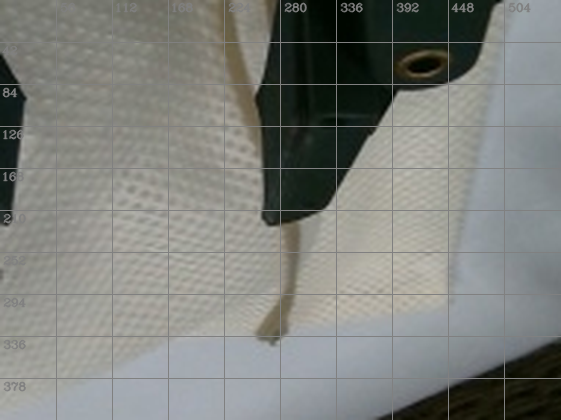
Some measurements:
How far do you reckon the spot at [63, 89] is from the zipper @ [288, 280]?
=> 12.3 cm
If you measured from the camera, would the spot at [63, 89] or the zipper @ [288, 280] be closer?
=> the spot at [63, 89]
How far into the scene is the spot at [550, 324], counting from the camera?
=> 32.0 cm
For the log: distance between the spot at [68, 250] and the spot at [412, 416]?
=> 24.6 cm
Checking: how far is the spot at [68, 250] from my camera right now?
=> 17.5 cm
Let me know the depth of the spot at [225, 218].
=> 19.5 cm
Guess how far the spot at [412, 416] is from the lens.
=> 35.9 cm
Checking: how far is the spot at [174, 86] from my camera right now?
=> 16.5 cm
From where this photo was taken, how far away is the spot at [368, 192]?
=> 22.6 cm
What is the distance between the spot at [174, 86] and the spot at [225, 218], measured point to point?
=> 4.7 cm
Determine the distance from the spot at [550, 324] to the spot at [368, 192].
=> 14.7 cm
